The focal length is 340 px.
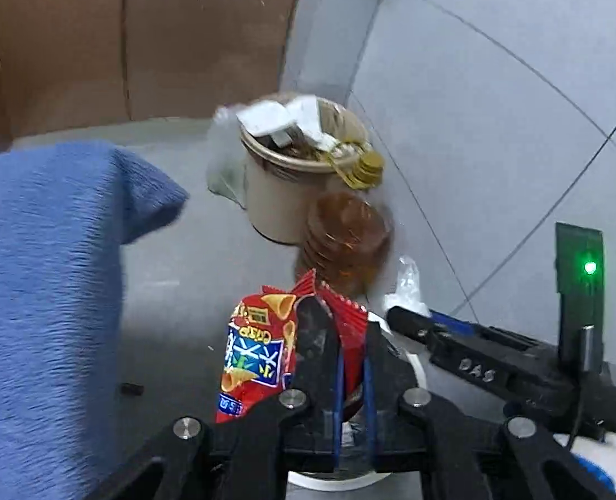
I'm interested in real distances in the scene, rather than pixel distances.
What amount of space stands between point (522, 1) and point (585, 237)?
33.8cm

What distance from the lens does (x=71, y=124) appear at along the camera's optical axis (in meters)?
0.81

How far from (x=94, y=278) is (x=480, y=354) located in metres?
0.25

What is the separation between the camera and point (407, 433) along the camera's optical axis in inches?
2.67

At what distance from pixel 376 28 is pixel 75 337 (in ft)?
2.46

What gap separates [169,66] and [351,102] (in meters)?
0.51

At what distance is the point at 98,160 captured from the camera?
0.27m

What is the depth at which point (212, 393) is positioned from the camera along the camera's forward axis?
600mm

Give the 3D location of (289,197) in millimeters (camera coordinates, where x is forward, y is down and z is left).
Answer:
(677, -105, 39)

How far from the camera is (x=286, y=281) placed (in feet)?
2.57

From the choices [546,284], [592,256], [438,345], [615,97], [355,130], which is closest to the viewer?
[592,256]

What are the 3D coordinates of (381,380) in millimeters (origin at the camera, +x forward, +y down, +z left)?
(87, 36, -19)

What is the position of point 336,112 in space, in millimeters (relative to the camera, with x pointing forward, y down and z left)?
(745, -318, -60)

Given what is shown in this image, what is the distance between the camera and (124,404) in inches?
21.37

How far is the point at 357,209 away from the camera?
0.64 m

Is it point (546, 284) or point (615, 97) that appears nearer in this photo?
point (615, 97)

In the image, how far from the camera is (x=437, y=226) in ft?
1.63

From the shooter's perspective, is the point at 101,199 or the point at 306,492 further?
the point at 306,492

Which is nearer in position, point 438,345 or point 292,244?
point 438,345

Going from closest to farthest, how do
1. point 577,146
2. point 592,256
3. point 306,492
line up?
point 592,256
point 577,146
point 306,492

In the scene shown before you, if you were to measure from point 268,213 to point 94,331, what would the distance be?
0.58 m

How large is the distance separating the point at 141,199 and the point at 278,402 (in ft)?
1.00

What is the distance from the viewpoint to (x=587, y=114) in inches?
8.91
